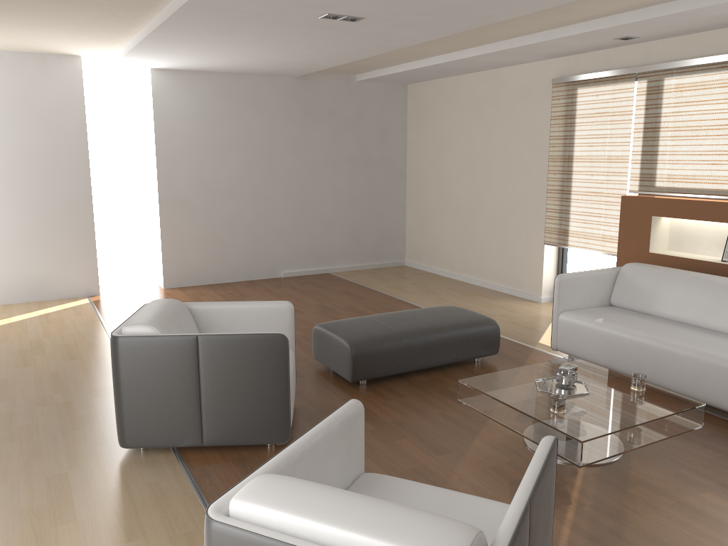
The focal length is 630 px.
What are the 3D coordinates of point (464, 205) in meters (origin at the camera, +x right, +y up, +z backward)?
(1.24, 0.84, -7.78)

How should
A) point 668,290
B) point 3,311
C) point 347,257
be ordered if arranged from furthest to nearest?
point 347,257, point 3,311, point 668,290

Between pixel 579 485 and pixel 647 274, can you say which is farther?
pixel 647 274

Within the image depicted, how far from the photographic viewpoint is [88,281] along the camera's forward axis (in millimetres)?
7058

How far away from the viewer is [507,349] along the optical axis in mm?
5141

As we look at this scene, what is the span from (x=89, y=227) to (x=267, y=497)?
20.2 feet

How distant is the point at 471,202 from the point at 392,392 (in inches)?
156

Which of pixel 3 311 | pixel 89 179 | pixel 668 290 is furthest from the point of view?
pixel 89 179

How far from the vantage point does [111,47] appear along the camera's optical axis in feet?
20.1

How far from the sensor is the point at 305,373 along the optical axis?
4.57 m

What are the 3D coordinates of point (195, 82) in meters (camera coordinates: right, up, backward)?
(-1.94, 2.19, -7.28)

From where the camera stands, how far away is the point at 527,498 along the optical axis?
66.0 inches

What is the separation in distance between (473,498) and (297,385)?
2.30 meters

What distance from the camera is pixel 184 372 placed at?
10.6ft

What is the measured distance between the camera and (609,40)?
5314mm

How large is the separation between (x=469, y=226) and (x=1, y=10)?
5.21 m

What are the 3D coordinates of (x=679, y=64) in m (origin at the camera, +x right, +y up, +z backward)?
(2.56, 1.69, -5.12)

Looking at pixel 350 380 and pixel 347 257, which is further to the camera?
pixel 347 257

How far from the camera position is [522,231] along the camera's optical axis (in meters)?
6.92

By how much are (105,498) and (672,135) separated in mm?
4940

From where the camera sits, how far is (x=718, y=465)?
3.22m

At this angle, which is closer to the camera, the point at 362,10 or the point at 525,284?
the point at 362,10

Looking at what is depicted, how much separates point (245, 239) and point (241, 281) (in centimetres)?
53
